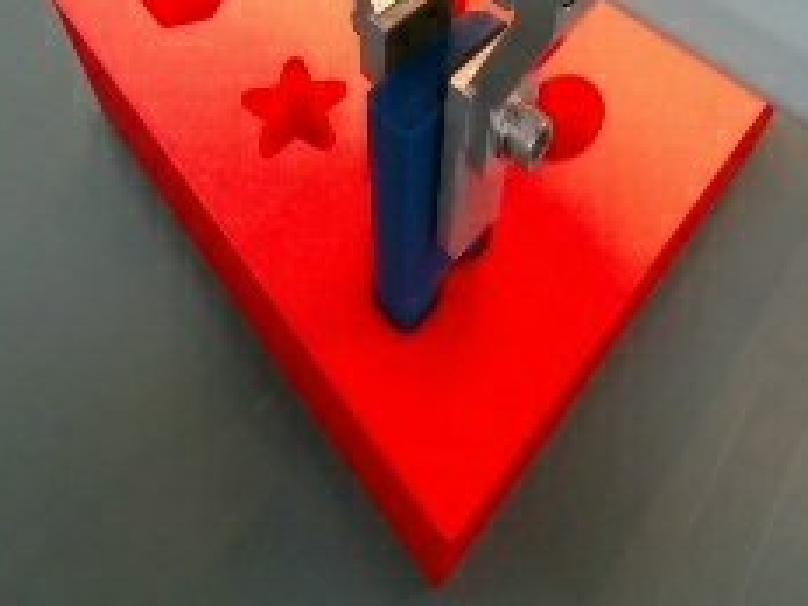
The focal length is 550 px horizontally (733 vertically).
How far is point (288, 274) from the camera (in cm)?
17.2
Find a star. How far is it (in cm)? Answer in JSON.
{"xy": [295, 110], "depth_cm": 20.3}
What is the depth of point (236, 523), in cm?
18.9
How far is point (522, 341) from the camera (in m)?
0.164
